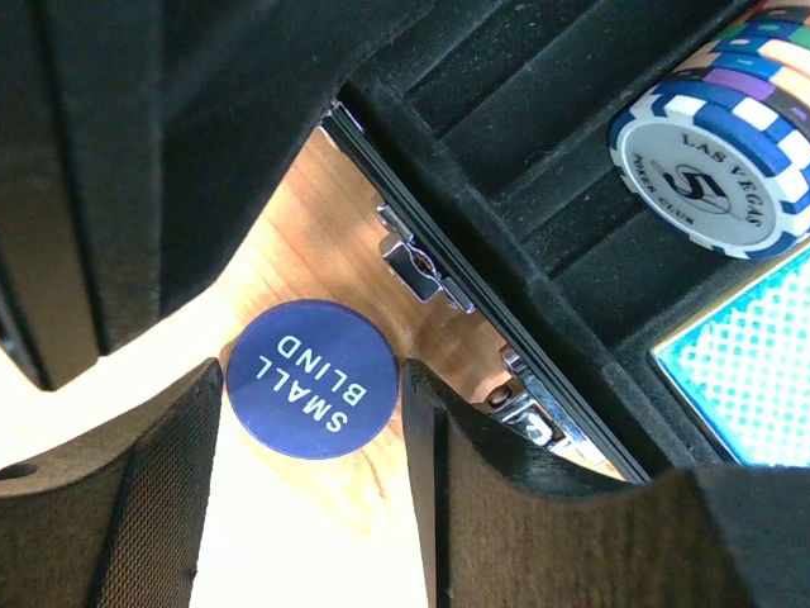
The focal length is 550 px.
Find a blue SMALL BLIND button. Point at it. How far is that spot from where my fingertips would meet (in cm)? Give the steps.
Where the fingertips would meet: at (313, 372), depth ≈ 14.9 cm
Blue SMALL BLIND button: at (311, 376), depth ≈ 14.8 cm
Forward = object depth − fingertip depth = 14.8 − 14.9 = -0.1 cm
Right of the fingertips ≈ -0.1 cm
Down from the fingertips ≈ 0.1 cm
Total distance = √(forward² + right² + down²) = √((-0.1)² + (-0.1)² + 0.1²) = 0.2 cm
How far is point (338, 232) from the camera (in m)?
0.140
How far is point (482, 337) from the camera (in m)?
0.147
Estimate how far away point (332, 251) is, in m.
0.142
